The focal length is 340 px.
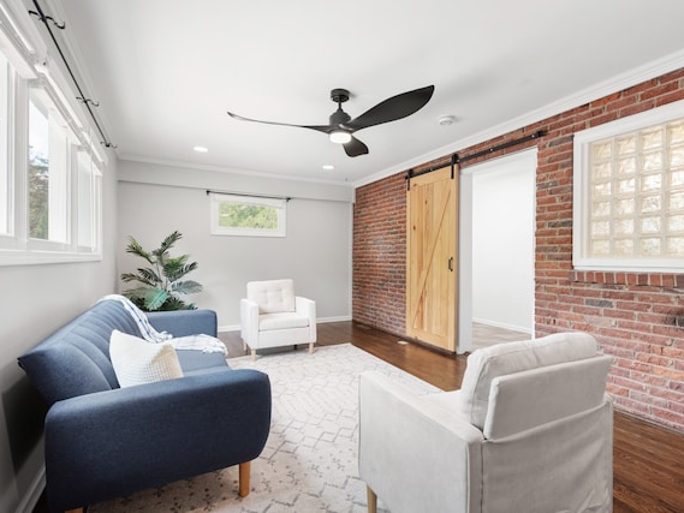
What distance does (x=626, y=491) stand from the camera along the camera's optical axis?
5.30 feet

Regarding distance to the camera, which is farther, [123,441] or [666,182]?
[666,182]

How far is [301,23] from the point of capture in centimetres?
192

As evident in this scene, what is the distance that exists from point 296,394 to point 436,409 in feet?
6.22

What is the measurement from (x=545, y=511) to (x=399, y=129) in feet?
10.4

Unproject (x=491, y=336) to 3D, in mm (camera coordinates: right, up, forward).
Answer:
(2114, -1138, 4737)

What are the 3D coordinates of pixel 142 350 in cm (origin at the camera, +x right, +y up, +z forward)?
(-91, -43, 159)

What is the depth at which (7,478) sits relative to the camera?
1406 mm

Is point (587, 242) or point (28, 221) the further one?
point (587, 242)

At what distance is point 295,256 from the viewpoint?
5.75 meters

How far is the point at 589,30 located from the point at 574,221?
140 centimetres

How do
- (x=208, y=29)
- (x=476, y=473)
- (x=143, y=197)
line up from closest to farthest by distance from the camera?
(x=476, y=473) < (x=208, y=29) < (x=143, y=197)

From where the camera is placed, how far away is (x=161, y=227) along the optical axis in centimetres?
489

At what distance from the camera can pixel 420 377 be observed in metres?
3.20

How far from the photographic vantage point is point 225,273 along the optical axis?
5.24 metres

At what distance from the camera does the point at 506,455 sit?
107 cm

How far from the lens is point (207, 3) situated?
178cm

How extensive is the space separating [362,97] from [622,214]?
2.19 meters

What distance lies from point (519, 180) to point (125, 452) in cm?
560

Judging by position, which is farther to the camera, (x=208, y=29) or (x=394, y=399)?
(x=208, y=29)

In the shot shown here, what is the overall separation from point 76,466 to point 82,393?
26 centimetres

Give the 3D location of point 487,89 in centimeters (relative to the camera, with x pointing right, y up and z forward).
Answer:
(114, 130, 261)

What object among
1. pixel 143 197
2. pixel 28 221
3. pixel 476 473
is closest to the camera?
pixel 476 473
